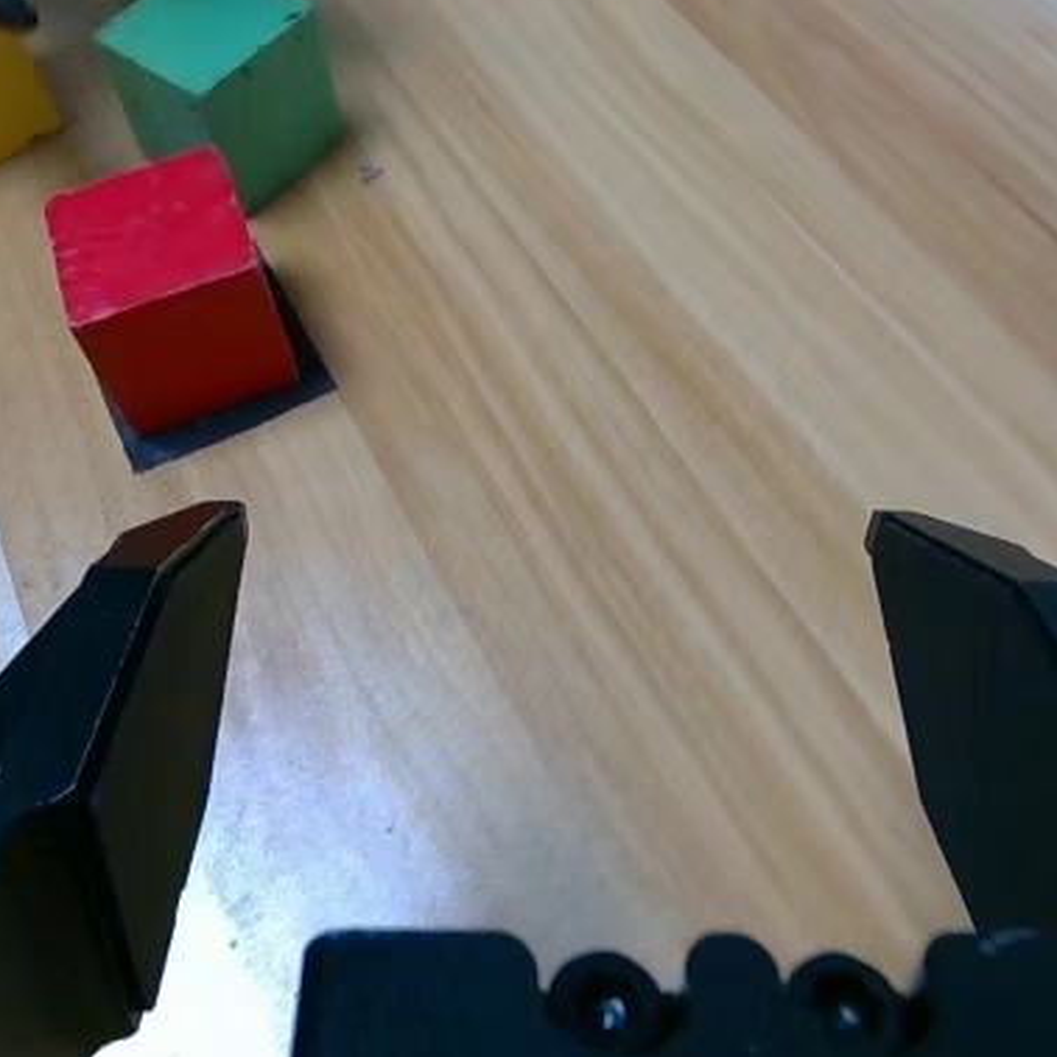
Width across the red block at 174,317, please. Something like 39 millimeters.
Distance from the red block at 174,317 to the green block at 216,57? Estimated: 74 millimeters.
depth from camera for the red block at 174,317 Somewhere near 225 millimeters.
